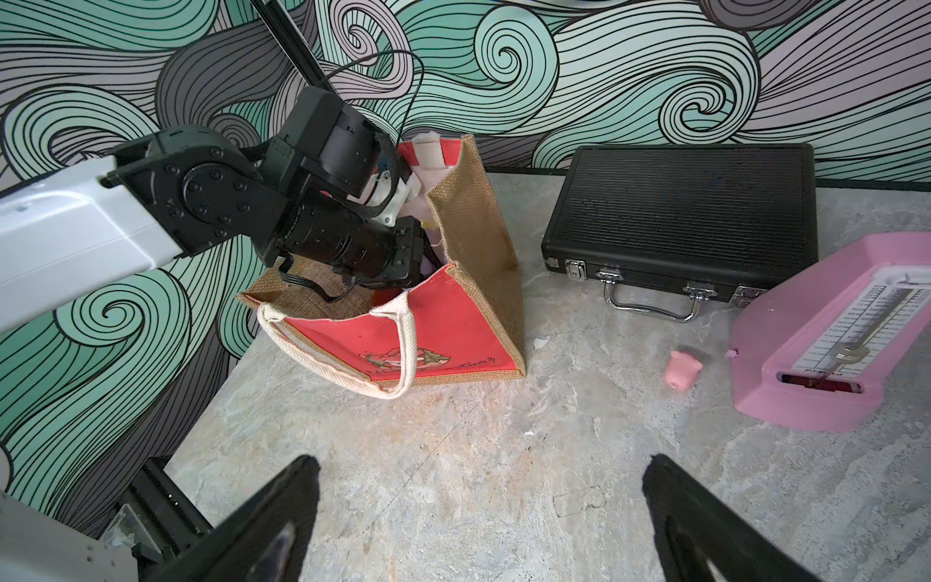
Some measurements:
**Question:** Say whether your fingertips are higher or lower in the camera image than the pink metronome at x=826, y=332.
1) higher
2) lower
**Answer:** 2

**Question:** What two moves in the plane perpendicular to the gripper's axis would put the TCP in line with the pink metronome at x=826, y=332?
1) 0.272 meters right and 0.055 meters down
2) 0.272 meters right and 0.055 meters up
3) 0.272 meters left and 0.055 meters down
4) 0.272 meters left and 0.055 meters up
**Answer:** 1

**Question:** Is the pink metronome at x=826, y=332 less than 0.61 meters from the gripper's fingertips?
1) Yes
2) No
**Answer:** 1

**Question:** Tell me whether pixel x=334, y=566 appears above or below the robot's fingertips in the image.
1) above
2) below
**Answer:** 2

